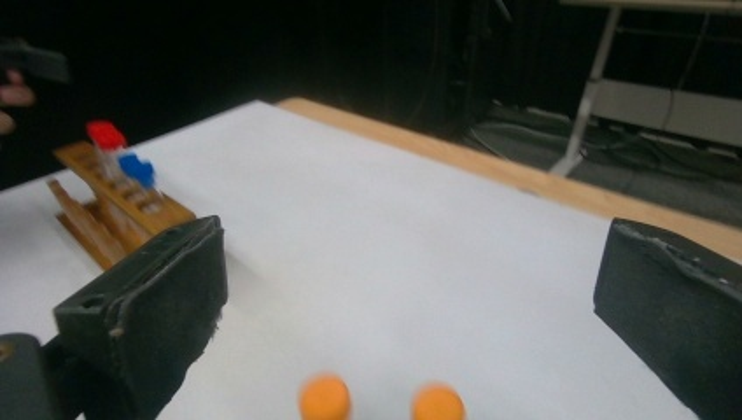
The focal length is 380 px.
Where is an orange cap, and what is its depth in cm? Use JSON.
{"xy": [326, 396], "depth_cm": 15.4}
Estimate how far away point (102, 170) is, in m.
0.39
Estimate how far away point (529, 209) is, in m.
0.45
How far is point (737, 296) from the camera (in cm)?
5.7
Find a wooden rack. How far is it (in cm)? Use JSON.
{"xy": [102, 231], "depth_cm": 33.1}
